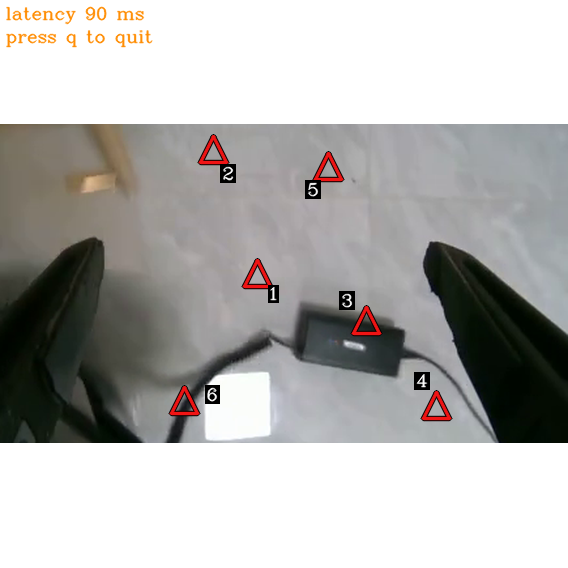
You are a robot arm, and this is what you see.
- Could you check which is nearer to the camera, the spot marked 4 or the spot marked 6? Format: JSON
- {"answer": "spot marked 6"}
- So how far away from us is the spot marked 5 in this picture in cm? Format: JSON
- {"answer_cm": 85.8}
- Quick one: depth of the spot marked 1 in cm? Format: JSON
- {"answer_cm": 81.7}
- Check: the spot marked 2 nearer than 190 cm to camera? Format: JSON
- {"answer": true}
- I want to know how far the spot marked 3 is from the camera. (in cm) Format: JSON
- {"answer_cm": 87.5}
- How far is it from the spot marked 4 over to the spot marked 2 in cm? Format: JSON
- {"answer_cm": 68.1}
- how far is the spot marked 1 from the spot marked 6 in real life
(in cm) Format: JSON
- {"answer_cm": 26.9}
